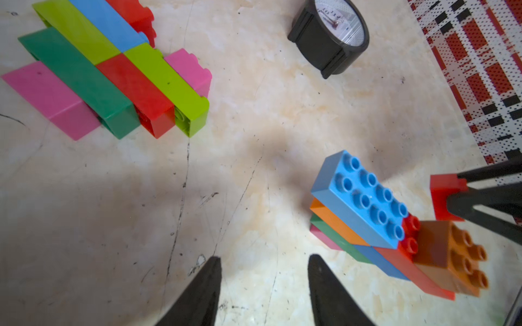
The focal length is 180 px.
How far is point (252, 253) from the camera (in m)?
0.158
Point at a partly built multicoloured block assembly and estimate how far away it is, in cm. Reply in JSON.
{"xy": [426, 253], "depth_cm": 12.3}
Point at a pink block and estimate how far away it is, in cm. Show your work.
Position in the image: (182, 61)
Opposite edges: (183, 79), (199, 64)
Size in the image = sqrt((199 - 183)**2 + (79 - 64)**2) = 22 px
Real size ~ 1.8 cm
Depth = focal length * real size / size in the image = 180 * 1.8 / 22 = 14.7 cm
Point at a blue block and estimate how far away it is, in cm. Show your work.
Position in the image: (348, 189)
Opposite edges: (344, 222), (379, 182)
Size in the image = sqrt((379 - 344)**2 + (222 - 182)**2) = 53 px
Real size ~ 3.4 cm
Depth = focal length * real size / size in the image = 180 * 3.4 / 53 = 11.5 cm
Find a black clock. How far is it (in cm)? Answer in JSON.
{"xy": [329, 33], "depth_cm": 22.3}
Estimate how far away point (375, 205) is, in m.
0.121
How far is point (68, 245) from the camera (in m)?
0.115
